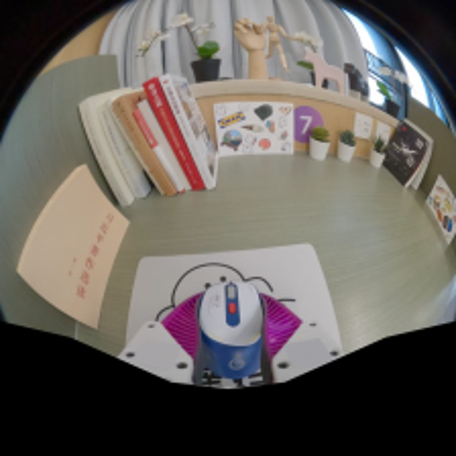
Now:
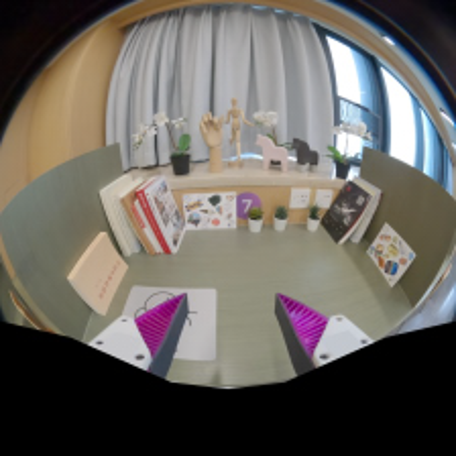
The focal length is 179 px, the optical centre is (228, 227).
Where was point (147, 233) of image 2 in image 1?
[162, 155]
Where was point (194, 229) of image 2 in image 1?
[232, 154]
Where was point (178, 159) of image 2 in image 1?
[203, 64]
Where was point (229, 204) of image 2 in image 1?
[283, 119]
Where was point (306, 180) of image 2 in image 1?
[367, 107]
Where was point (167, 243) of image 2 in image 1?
[199, 170]
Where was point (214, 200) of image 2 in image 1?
[263, 112]
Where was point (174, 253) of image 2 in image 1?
[210, 188]
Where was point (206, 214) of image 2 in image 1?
[251, 132]
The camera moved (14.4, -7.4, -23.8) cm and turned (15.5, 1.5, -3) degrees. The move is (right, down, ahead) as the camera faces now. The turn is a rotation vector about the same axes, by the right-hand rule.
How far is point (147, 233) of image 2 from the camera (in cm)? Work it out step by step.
Same point in image 1: (162, 155)
Lens distortion: too large to triangulate
Depth ≈ 55.0 cm
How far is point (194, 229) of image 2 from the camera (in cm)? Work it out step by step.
Same point in image 1: (232, 154)
Lens distortion: small
With the camera's turn undone = (232, 154) rotated by (-15.5, -1.5, 3) degrees = (230, 206)
Parallax in x = 230 − 194 = 36 px
Pixels from centre = 230 − 228 = 2 px
Depth = (focal length × move right − pixels from centre × move ahead) ÷ parallax = (179 × 14.4 − 2 × (-23.8)) ÷ 36 = (2577.6 − (-47.6)) ÷ 36 = 2625.2 ÷ 36 = 72.9 cm
